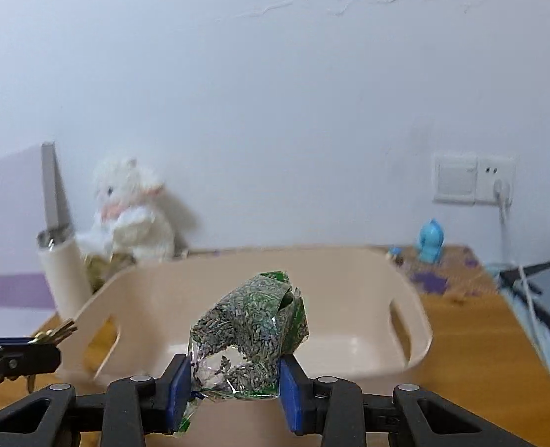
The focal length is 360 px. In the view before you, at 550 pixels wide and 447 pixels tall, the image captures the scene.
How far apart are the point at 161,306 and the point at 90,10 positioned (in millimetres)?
632

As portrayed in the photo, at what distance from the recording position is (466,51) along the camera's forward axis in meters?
0.55

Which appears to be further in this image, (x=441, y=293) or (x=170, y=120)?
(x=170, y=120)

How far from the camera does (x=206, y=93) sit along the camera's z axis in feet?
2.12

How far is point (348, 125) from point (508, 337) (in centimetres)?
42.6

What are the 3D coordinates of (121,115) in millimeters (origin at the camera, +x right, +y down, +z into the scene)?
(-301, -226, 680)

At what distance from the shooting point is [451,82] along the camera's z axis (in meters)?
0.57

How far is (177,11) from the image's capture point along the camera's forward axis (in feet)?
1.96

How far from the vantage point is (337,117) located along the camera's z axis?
2.064 ft

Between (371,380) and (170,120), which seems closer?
(371,380)

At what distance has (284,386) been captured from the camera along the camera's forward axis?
113 mm

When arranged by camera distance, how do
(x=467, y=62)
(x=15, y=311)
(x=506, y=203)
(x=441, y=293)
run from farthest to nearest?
(x=15, y=311) → (x=506, y=203) → (x=467, y=62) → (x=441, y=293)

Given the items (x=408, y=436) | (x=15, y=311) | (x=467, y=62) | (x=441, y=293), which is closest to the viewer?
(x=408, y=436)

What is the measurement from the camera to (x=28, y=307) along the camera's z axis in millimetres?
737

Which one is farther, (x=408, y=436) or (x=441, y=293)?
(x=441, y=293)

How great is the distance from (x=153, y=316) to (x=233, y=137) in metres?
0.38

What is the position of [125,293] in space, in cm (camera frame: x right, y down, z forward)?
(-16.7, 7.6, 38.4)

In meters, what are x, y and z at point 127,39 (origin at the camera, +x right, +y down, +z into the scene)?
(-0.275, -0.374, 0.624)

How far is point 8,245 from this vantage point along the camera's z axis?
72.2 cm

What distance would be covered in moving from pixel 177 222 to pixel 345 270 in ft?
1.47

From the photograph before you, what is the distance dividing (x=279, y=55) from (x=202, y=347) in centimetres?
58.7

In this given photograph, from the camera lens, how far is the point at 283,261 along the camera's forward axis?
1.303 ft

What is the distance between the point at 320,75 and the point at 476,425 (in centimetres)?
62.5
